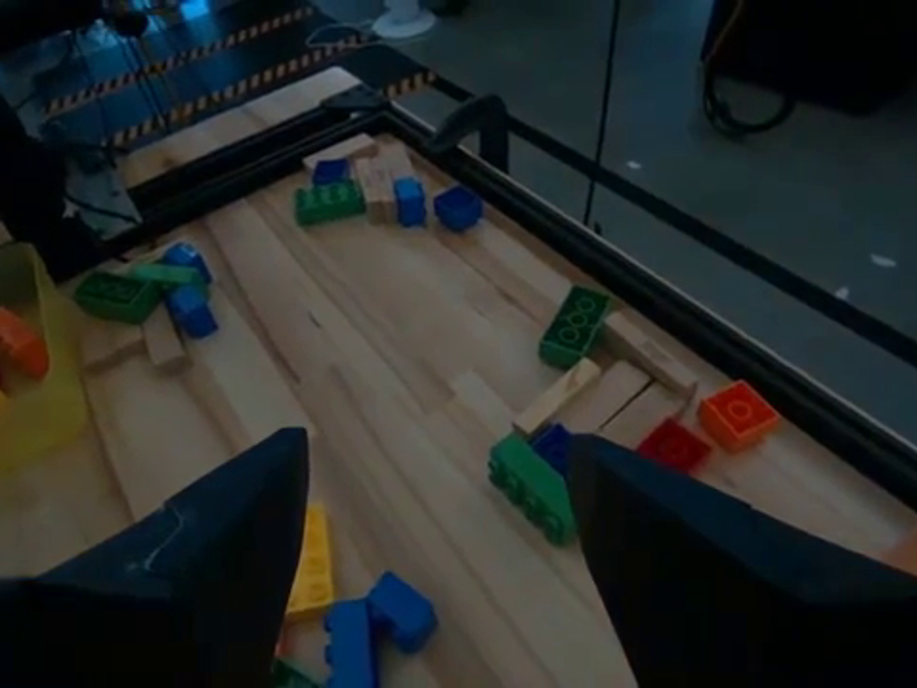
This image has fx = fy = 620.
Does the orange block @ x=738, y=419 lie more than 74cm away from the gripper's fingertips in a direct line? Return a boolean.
False
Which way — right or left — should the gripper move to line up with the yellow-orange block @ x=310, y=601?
Left
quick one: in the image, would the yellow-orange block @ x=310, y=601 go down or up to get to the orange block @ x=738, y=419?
Up
